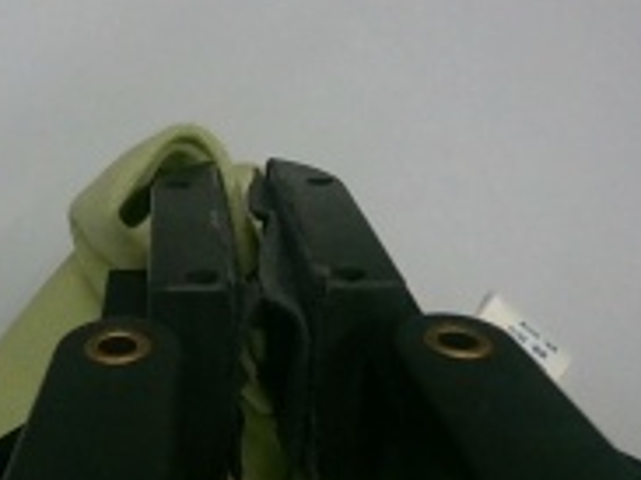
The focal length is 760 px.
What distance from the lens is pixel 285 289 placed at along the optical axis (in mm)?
96

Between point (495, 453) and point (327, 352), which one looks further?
point (327, 352)

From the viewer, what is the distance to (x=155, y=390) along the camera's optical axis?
0.069 meters

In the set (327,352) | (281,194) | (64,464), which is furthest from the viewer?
(281,194)

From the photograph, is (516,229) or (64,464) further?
(516,229)

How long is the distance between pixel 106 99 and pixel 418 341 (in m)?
0.143

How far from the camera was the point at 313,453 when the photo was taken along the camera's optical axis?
8.9 centimetres

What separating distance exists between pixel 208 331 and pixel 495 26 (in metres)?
0.198

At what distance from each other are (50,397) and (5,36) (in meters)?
0.161

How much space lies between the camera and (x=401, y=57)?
0.235 metres

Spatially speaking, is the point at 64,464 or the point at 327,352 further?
the point at 327,352

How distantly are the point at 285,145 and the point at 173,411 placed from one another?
148mm

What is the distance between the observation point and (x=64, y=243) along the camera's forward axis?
0.173 metres

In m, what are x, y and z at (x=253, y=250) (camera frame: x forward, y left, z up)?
(0.111, 0.010, -0.002)

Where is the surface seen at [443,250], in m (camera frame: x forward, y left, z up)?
(0.209, -0.031, -0.003)

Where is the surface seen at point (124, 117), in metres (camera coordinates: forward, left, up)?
(0.197, 0.052, 0.033)

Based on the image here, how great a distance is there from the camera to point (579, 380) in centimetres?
20.4

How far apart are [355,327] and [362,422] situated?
0.45 inches

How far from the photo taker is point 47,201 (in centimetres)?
17.8

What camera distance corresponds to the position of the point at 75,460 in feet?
0.194

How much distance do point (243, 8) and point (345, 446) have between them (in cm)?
16.7

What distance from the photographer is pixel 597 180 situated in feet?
0.774

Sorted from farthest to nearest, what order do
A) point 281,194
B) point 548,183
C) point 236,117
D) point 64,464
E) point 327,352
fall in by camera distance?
point 548,183 → point 236,117 → point 281,194 → point 327,352 → point 64,464
